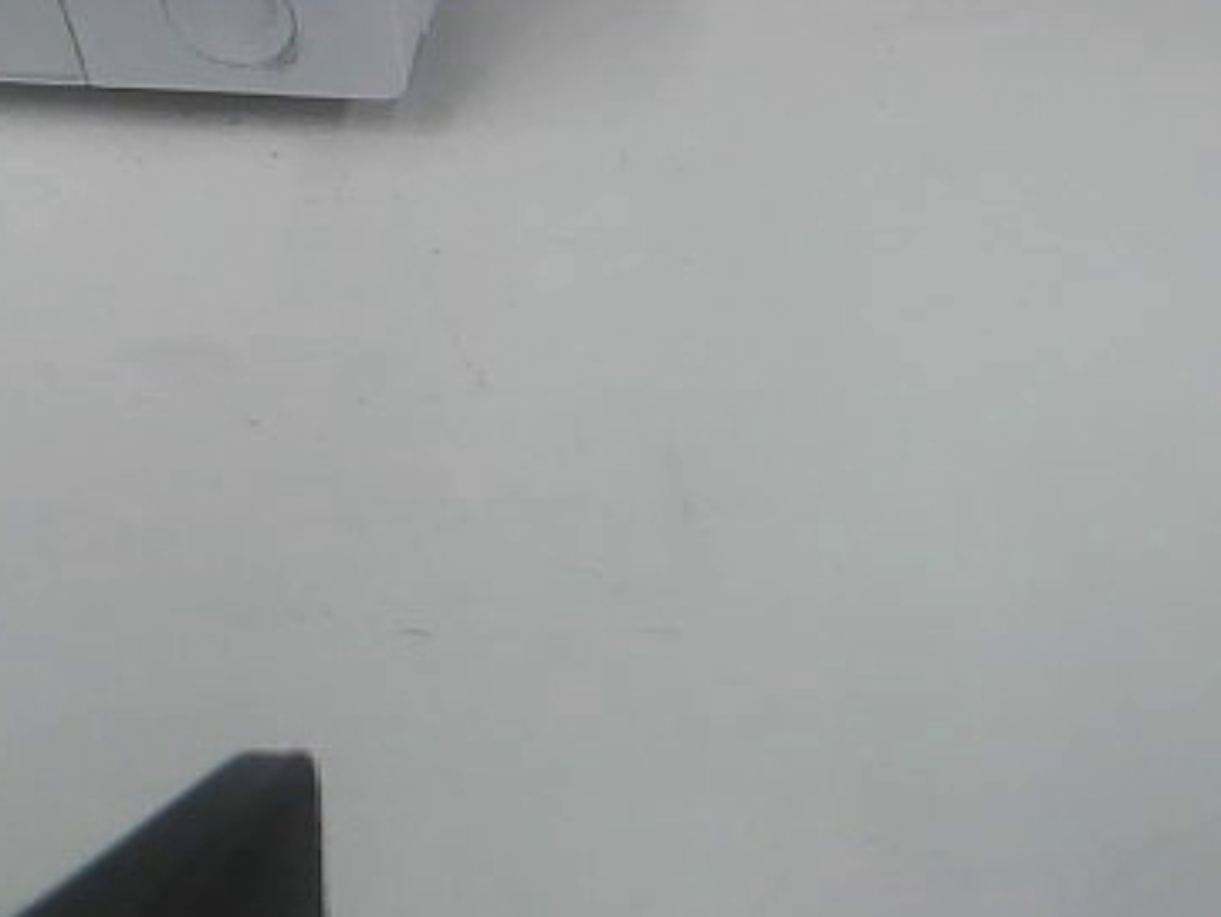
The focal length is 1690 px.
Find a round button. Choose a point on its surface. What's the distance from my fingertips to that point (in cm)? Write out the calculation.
Where the fingertips would meet: at (820, 873), depth ≈ 12.0 cm
Round button: at (228, 8), depth ≈ 48.1 cm
Ahead = object depth − fingertip depth = 48.1 − 12.0 = 36.1 cm
Right of the fingertips ≈ -16.7 cm
Down from the fingertips ≈ -15.2 cm
Distance = √(ahead² + right² + down²) = √(36.1² + (-16.7)² + (-15.2)²) = 42.6 cm
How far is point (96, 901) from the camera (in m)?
0.09
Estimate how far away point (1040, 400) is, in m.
0.47
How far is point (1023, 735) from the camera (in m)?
0.40
